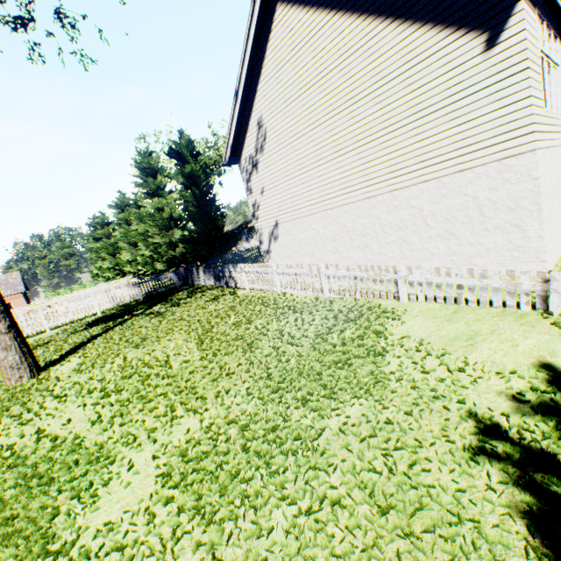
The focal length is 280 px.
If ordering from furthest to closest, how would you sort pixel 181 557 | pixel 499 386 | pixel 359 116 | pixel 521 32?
pixel 359 116 > pixel 521 32 > pixel 499 386 > pixel 181 557

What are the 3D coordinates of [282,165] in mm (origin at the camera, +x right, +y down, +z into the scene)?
(86, -4501, 10953)

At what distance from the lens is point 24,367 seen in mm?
8031

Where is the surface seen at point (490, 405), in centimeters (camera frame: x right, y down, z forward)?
(246, 146, 328)

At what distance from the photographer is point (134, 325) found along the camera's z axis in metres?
12.0

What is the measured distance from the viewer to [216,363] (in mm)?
5934

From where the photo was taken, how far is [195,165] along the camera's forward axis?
23516 mm

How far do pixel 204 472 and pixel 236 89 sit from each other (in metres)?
12.1

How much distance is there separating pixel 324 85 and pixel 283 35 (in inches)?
95.7

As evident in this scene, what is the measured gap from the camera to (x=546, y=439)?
108 inches

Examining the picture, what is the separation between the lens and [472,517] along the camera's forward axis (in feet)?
7.07

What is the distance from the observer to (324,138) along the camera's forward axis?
916 centimetres

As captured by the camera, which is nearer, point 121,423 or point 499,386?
point 499,386

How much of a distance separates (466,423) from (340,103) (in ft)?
28.5

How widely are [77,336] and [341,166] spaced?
13.2 metres

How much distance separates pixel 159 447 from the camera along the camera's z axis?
12.1 ft

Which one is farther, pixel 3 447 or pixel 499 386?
pixel 3 447

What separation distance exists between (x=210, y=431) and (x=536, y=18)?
1000 centimetres

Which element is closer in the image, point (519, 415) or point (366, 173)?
point (519, 415)

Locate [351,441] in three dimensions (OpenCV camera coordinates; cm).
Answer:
(80, 183, 319)

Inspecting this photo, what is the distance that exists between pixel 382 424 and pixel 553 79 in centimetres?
1065

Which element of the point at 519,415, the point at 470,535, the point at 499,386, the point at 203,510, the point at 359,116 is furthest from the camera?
the point at 359,116

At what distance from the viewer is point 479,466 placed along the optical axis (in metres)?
2.56
